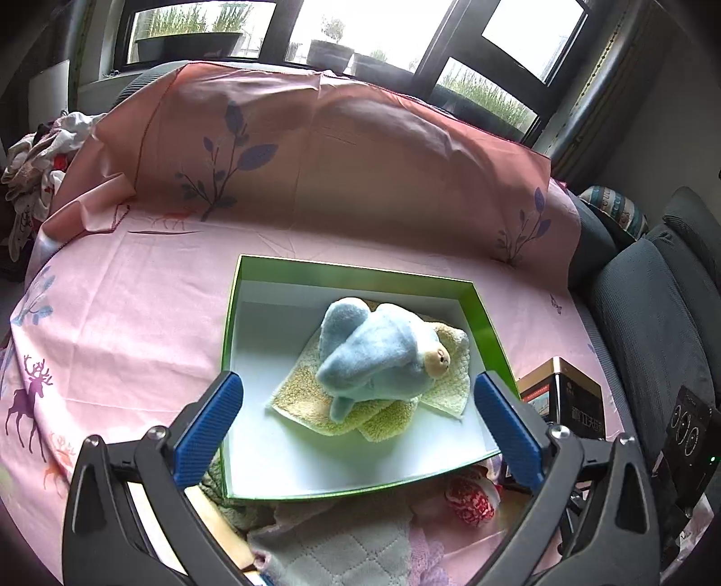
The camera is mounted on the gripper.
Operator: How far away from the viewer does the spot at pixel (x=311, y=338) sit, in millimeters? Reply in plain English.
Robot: Measured from the camera, the spot at pixel (x=311, y=338) is 282 mm away.
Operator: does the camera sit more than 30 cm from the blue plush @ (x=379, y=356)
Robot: Nope
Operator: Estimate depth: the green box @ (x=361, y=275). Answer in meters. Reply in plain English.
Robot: The distance from the camera to the green box @ (x=361, y=275) is 0.277 m.
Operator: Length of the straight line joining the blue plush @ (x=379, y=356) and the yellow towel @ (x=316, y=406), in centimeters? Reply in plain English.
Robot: The straight-line distance between the blue plush @ (x=379, y=356) and the yellow towel @ (x=316, y=406) is 8.9 cm.
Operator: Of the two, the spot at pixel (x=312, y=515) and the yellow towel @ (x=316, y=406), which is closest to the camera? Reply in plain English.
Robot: Between the spot at pixel (x=312, y=515) and the yellow towel @ (x=316, y=406), the one that comes first in depth is the spot at pixel (x=312, y=515).
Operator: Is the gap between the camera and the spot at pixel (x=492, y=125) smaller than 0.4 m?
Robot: Nope
